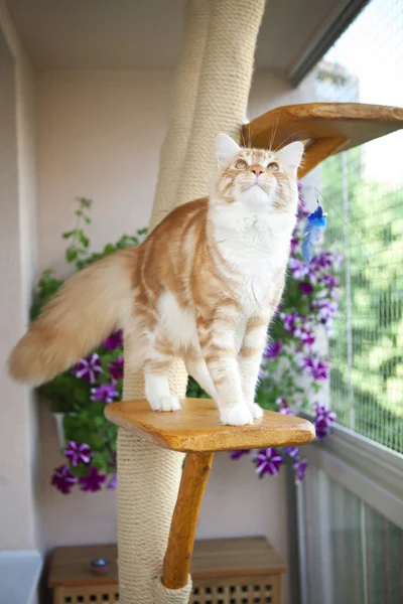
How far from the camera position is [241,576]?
83.5 inches

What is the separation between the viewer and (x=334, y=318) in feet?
7.23

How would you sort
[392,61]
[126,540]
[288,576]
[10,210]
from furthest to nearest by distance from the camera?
1. [288,576]
2. [10,210]
3. [392,61]
4. [126,540]

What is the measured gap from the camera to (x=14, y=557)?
2.04 m

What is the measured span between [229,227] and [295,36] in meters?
1.49

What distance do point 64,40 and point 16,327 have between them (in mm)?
983

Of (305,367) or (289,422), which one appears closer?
(289,422)

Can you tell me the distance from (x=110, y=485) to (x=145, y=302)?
49.4 inches

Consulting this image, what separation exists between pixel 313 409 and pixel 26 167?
128cm

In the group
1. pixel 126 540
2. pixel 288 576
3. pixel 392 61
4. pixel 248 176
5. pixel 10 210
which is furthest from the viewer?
pixel 288 576

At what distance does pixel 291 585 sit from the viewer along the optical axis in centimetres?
247

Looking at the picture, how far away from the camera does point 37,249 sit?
2453 mm

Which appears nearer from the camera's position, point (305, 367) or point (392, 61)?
point (392, 61)

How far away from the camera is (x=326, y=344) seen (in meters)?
2.44

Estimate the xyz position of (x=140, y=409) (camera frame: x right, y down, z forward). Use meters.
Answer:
(-0.10, 0.18, 1.09)

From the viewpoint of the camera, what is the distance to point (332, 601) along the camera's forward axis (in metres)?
2.10

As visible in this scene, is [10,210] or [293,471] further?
[293,471]

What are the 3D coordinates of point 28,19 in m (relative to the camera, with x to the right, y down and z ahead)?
(-0.54, -0.88, 2.01)

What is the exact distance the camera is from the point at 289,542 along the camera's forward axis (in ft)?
8.27

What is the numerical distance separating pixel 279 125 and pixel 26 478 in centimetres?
148

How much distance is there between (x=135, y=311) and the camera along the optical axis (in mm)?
1085

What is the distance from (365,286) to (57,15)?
1.25 meters

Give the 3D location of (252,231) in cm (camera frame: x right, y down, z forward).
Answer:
(7, -10, 91)
